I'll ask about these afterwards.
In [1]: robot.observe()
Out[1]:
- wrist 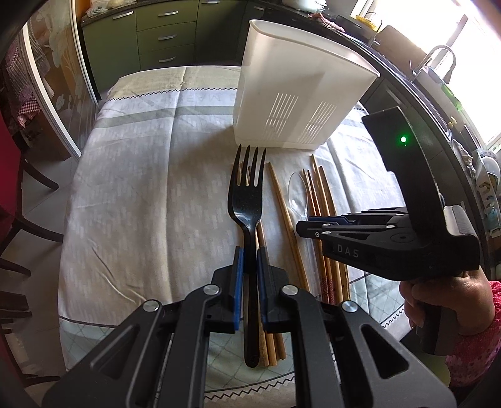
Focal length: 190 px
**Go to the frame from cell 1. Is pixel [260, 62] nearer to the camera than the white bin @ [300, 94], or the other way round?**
Pixel [260, 62]

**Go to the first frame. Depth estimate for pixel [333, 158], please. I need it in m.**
About 0.286m

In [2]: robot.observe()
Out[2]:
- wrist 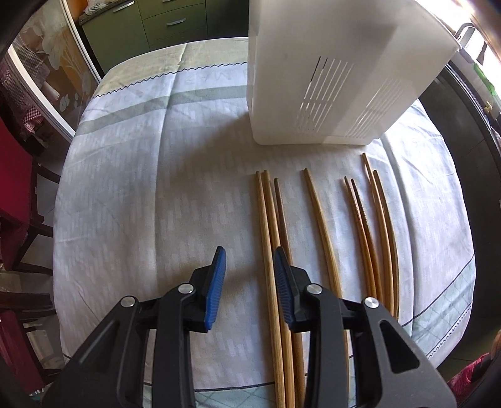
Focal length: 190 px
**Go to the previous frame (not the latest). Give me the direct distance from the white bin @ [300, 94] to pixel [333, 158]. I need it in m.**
About 0.145m

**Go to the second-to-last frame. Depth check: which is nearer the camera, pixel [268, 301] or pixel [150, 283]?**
Pixel [268, 301]

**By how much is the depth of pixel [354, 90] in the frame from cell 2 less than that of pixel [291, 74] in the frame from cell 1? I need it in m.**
0.049m

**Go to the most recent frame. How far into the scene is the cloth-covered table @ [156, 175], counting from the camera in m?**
About 0.154m

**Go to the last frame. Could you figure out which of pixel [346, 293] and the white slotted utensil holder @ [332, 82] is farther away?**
Pixel [346, 293]

